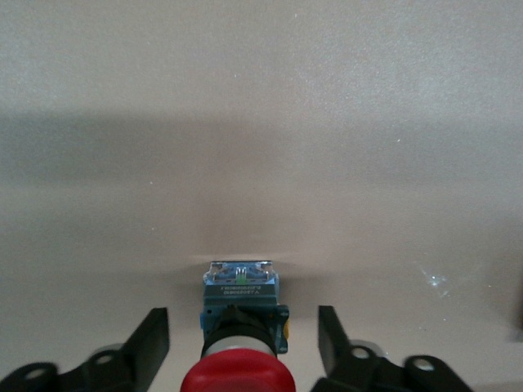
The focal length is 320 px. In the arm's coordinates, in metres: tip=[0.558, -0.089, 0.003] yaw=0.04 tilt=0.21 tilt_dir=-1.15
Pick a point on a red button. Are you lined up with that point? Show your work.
Red button: pixel (239, 377)
Going straight down, the gripper lands at: (243, 304)
Offset right in the image ≈ -0.002 m
Offset up in the image ≈ 0.027 m, after correcting for the viewing angle (in raw pixels, the point is below the landing spot)
Image right, in the arm's axes = (cos(yaw), sin(yaw)) = (cos(0.04), sin(0.04)) = (0.999, 0.040)
Image up, in the arm's axes = (-sin(yaw), cos(yaw)) = (-0.040, 0.999)
Move = offset right × image right + offset up × image up = -0.002 × (0.999, 0.040) + 0.027 × (-0.040, 0.999) = (-0.003, 0.027) m
New position = tip + move = (0.558, -0.089) + (-0.003, 0.027) = (0.555, -0.062) m
Length of the move = √((-0.003)² + 0.027²) = 0.027 m
Lined up (within 0.02 m)? 0.027 ≥ 0.02, so no
